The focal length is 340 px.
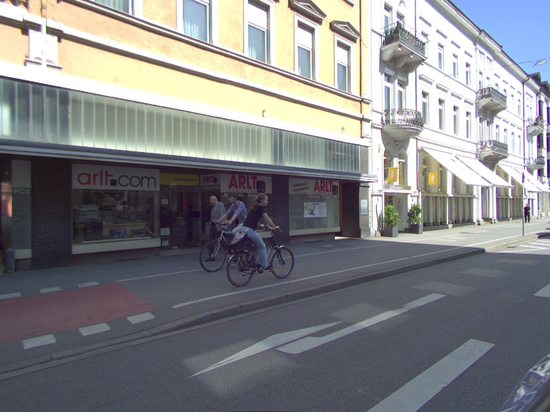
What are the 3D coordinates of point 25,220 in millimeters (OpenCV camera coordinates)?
(-5702, 325, 7652)

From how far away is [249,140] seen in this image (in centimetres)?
1293

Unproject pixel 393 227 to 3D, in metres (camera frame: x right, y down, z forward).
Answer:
(5.86, 1.04, 17.15)

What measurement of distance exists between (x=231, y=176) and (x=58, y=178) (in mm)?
5050

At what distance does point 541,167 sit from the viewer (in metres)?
40.3

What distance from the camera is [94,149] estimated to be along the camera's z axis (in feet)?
25.1

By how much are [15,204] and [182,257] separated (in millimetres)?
4172

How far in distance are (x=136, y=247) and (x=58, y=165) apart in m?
2.73

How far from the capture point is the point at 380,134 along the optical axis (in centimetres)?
1756

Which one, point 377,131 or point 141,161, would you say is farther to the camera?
point 377,131

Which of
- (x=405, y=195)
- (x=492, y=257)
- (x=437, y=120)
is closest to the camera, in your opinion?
(x=492, y=257)

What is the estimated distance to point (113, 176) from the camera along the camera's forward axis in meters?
8.91

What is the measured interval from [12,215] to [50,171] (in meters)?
1.22

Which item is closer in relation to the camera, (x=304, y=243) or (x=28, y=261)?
(x=28, y=261)

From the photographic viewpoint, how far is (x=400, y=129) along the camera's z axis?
17.7m

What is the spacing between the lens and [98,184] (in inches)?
341

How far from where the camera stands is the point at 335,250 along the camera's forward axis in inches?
455

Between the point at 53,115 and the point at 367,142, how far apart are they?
1301 cm

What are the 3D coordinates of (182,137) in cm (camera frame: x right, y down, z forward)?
(-304, -215, 1104)

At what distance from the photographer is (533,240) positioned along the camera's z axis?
16.3 metres

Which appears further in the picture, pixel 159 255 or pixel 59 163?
pixel 159 255

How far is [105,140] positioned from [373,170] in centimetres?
1261

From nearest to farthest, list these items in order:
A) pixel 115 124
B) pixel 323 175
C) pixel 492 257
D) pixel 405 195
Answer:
1. pixel 115 124
2. pixel 492 257
3. pixel 323 175
4. pixel 405 195
